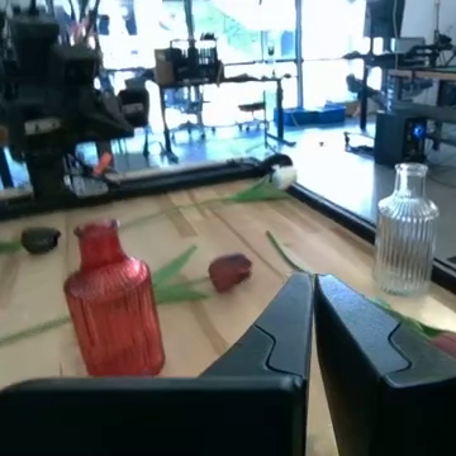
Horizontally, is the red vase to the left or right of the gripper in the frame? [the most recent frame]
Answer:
left
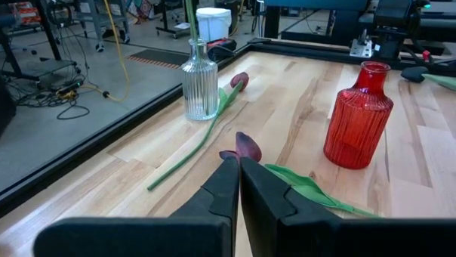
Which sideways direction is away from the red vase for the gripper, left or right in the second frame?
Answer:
left
